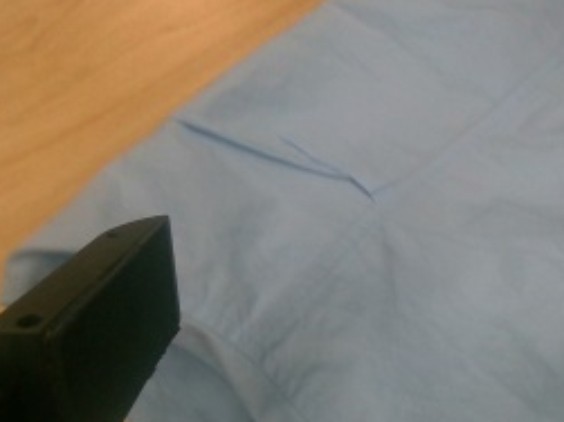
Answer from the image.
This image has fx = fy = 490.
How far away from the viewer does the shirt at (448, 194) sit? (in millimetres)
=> 203
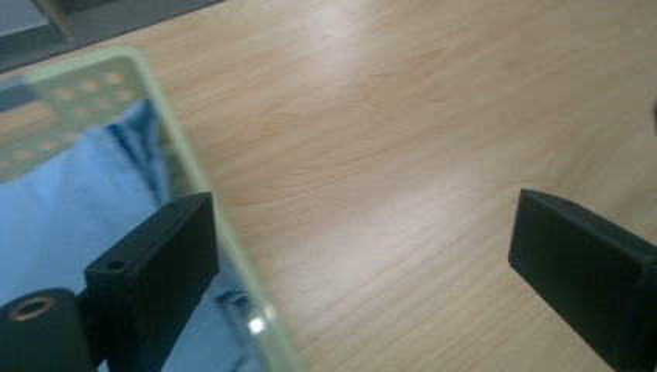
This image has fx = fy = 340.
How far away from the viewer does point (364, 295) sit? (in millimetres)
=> 222
